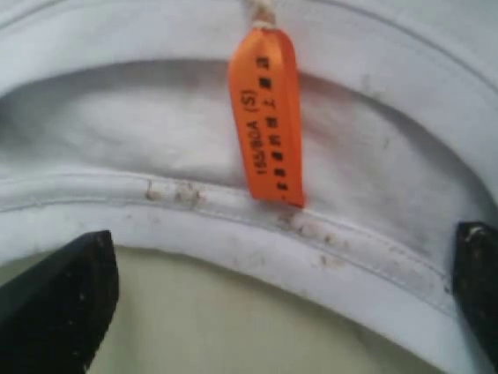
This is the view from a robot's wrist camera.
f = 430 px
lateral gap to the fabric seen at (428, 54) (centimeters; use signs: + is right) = 3
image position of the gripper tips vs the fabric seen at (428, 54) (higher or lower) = lower
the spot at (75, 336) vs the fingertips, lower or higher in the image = lower
